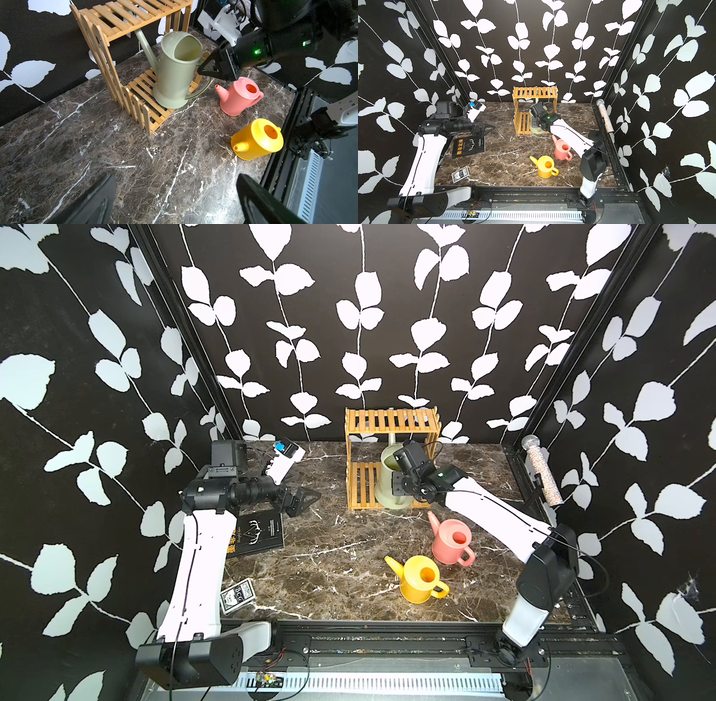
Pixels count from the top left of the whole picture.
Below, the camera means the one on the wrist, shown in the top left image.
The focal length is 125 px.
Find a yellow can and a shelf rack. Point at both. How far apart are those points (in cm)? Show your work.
Yellow can: pixel (255, 141), depth ≈ 34.9 cm
Shelf rack: pixel (108, 63), depth ≈ 28.4 cm
Gap across the image ≈ 41.6 cm
Depth gap = 34.9 - 28.4 = 6.5 cm
Straight-line distance = √(gap across the image² + depth gap²) = √(41.6² + 6.5²) = 42.1 cm
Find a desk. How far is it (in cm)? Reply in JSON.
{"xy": [96, 145], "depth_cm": 40.0}
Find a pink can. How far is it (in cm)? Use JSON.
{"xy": [238, 99], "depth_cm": 44.1}
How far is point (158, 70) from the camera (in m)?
0.379
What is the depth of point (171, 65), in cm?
31.9
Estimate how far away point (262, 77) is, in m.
0.664
